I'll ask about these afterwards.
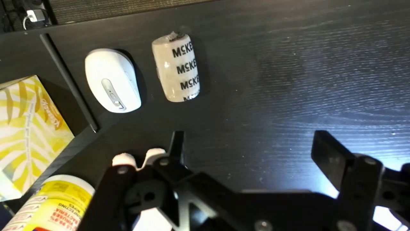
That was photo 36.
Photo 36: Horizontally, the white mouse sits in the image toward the left.
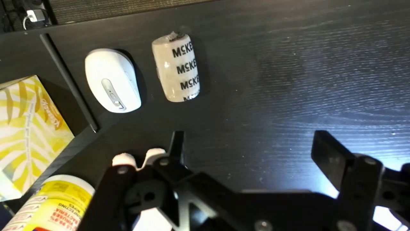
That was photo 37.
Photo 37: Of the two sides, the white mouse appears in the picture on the left.
